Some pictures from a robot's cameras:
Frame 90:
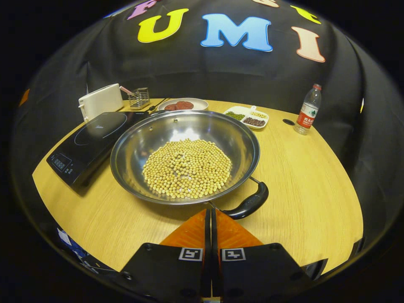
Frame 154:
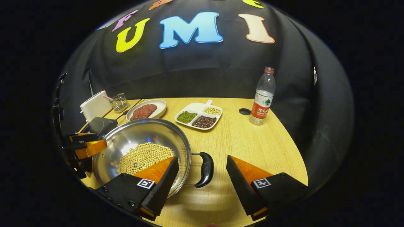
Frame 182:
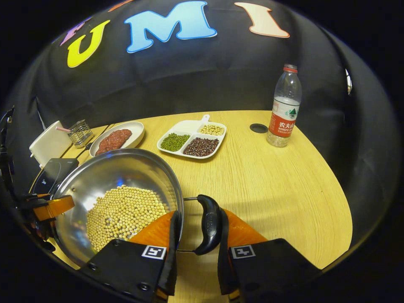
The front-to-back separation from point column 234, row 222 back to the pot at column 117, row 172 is 0.124 metres.
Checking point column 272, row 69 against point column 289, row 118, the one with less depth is point column 289, row 118.
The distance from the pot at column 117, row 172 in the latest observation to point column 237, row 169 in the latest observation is 0.242 metres.
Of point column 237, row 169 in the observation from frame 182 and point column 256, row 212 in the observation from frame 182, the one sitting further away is point column 237, row 169 in the observation from frame 182.
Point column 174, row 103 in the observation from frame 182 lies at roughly 0.505 metres from the camera.
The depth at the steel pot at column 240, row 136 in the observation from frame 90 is 0.259 metres.
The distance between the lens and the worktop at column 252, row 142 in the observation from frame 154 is 0.267 metres.
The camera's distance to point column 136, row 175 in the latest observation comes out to 0.227 metres.
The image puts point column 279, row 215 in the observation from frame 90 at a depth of 0.176 metres.
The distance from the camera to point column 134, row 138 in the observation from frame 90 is 0.263 metres.
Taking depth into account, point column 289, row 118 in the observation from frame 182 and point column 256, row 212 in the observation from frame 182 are 0.223 metres apart.
